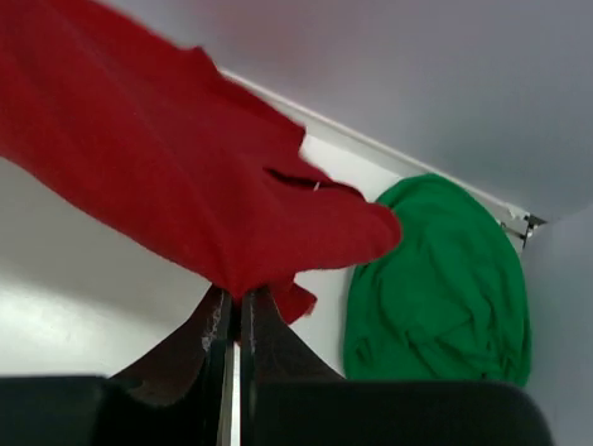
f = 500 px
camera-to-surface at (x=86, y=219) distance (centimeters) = 54.2
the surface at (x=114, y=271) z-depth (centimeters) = 53.2
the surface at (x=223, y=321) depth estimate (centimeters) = 10.6
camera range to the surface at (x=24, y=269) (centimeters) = 51.0
